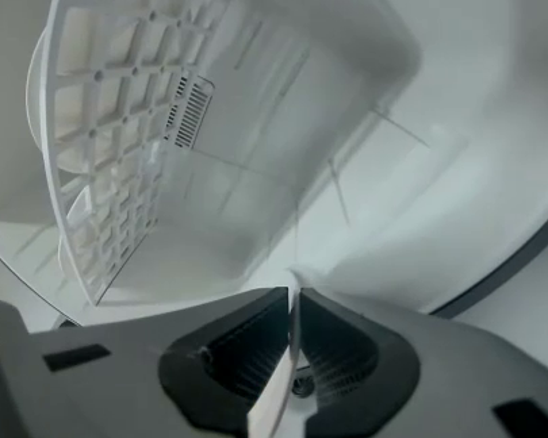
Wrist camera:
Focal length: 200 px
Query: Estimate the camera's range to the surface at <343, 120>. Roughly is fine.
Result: approximately 20 centimeters
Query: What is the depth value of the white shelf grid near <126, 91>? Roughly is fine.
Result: approximately 10 centimeters
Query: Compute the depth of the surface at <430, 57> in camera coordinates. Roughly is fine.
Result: approximately 8 centimeters
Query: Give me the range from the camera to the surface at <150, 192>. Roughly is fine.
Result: approximately 24 centimeters
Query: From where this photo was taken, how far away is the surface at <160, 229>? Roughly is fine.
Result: approximately 31 centimeters
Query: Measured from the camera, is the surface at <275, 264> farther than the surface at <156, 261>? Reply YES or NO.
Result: NO
